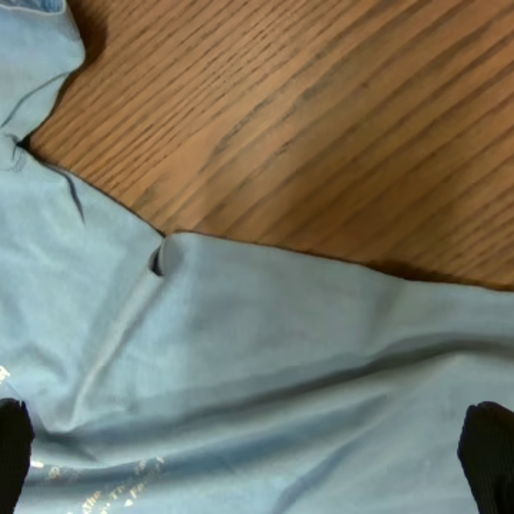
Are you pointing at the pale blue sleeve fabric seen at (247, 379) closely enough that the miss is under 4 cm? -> No.
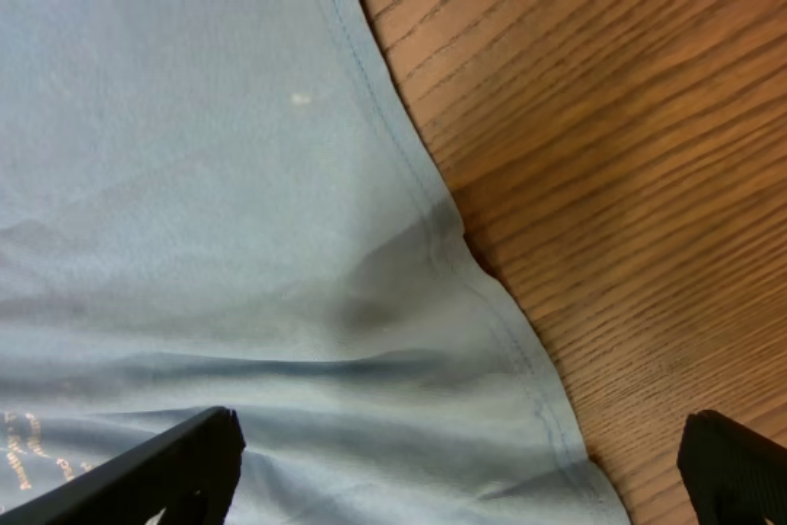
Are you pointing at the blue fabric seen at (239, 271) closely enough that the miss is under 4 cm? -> No.
